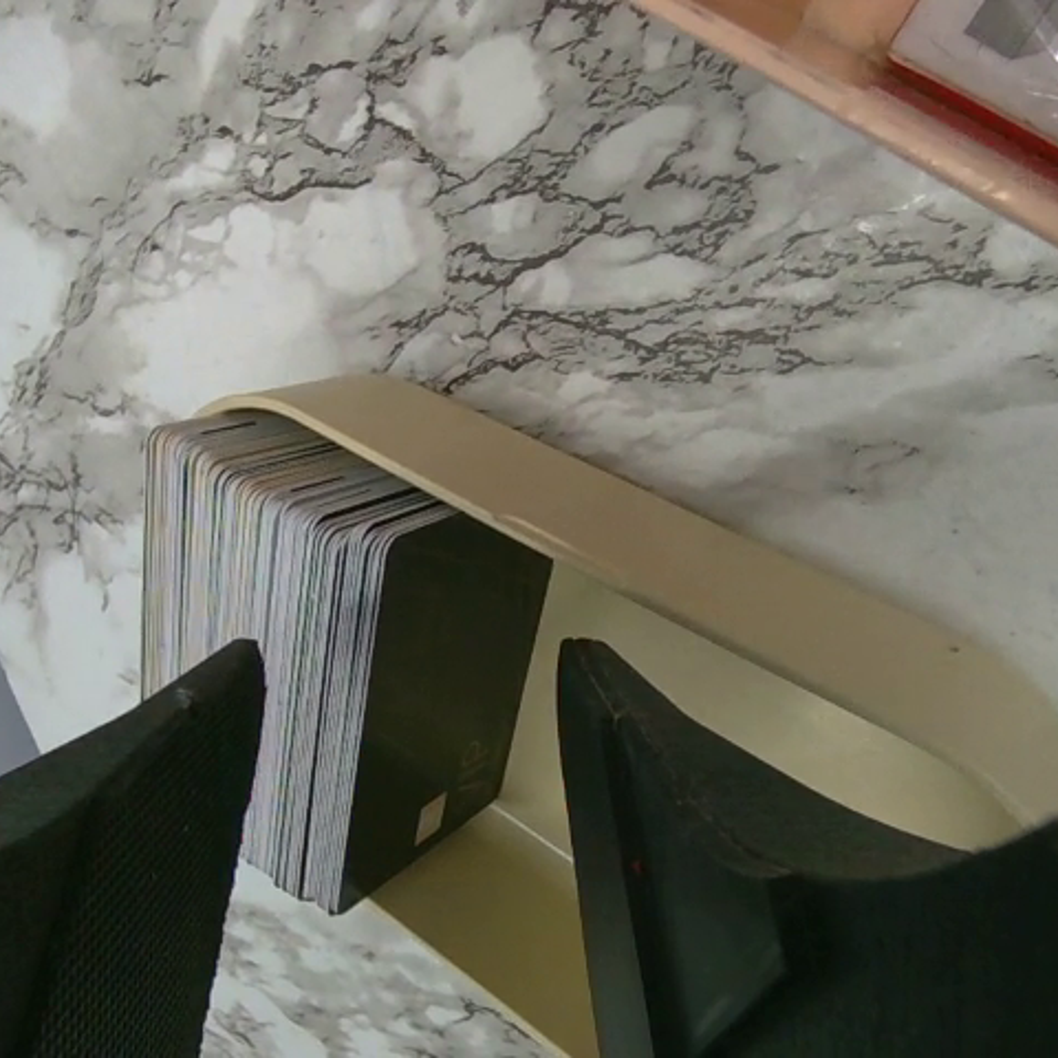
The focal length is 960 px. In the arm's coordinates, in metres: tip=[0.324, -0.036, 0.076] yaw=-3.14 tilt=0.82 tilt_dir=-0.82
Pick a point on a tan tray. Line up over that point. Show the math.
Tan tray: pixel (840, 684)
Where the gripper would land: (599, 555)
Gap right in the picture ~ 0.060 m
Gap up in the picture ~ 0.006 m, after correcting for the viewing angle (in raw pixels, the point is below the landing spot)
Picture right, in the arm's axes = (cos(yaw), sin(yaw)) = (cos(-3.14), sin(-3.14)) = (-1.000, -0.002)
Picture up, in the arm's axes = (-sin(yaw), cos(yaw)) = (0.002, -1.000)
Move = gap right * picture right + gap up * picture up = 0.060 * (-1.000, -0.002) + 0.006 * (0.002, -1.000) = (-0.060, -0.006) m
Target = tip + move = (0.324, -0.036) + (-0.060, -0.006) = (0.264, -0.042) m
Length of the move = sqrt((-0.060)**2 + (-0.006)**2) = 0.060 m
Lined up before the move (within 0.02 m)? 0.060 >= 0.02, so no
